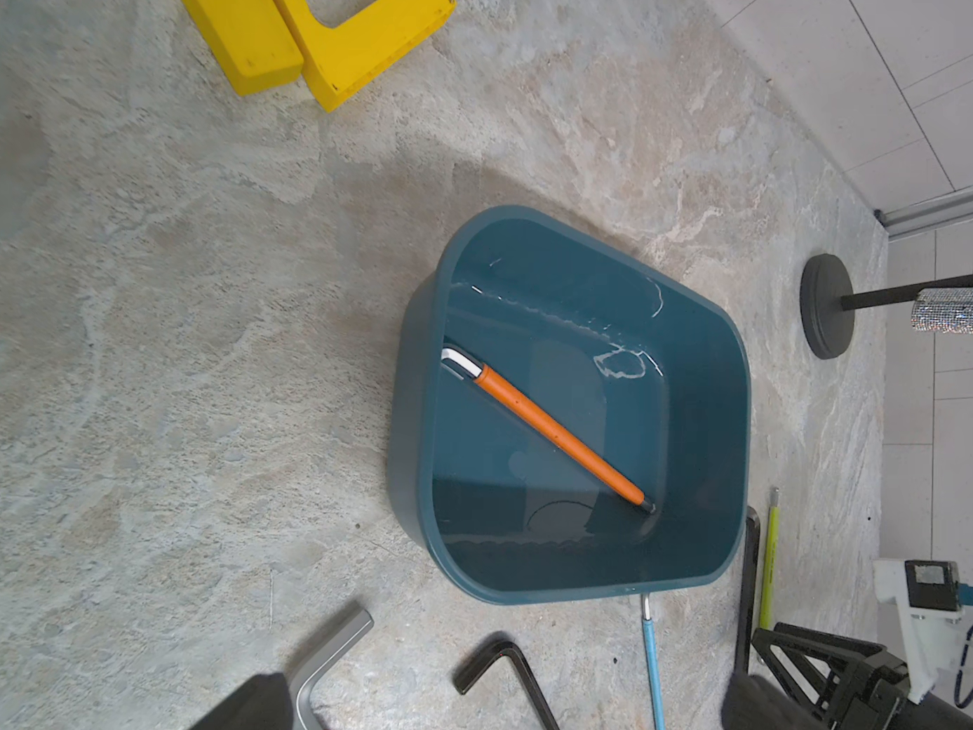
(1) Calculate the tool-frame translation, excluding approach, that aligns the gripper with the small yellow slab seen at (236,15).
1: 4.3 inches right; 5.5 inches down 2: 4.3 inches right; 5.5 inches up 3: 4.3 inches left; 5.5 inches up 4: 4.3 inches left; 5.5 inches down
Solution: 3
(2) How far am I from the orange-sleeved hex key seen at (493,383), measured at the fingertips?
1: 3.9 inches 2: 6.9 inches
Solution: 2
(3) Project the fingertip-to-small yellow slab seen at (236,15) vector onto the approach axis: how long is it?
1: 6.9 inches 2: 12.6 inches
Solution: 1
